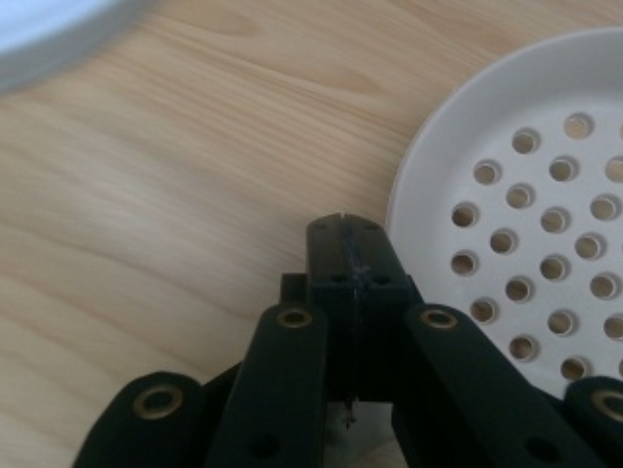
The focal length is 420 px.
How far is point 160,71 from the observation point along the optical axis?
13.2 centimetres

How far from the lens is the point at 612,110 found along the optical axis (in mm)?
112

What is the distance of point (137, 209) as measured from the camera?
0.362 feet

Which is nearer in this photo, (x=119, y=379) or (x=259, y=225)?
(x=119, y=379)

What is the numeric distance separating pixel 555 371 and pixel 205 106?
0.120 m

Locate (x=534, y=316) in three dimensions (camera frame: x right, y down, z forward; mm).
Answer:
(56, 21, 107)

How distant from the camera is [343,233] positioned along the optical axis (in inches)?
3.72

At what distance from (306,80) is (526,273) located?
0.092 meters

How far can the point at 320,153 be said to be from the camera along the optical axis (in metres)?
0.133

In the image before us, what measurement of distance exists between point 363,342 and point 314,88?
0.316 ft

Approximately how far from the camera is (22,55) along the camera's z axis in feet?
0.365

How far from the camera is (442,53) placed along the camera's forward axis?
17.0cm

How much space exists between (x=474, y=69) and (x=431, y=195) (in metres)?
0.091

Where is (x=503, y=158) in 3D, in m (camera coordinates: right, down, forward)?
(0.051, -0.020, 0.114)

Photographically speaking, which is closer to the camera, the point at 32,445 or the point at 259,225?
the point at 32,445

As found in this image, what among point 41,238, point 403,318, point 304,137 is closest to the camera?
point 403,318

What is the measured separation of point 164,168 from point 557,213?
110 mm

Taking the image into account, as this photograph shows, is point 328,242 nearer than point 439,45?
Yes

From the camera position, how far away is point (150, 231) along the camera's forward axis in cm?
10.9

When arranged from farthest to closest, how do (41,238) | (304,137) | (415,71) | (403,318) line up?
(415,71) → (304,137) → (41,238) → (403,318)

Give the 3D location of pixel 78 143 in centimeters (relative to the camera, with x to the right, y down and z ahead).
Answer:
(-6.4, -2.5, 11.4)

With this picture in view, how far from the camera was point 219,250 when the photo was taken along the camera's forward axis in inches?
4.38

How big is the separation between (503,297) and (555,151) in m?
0.042
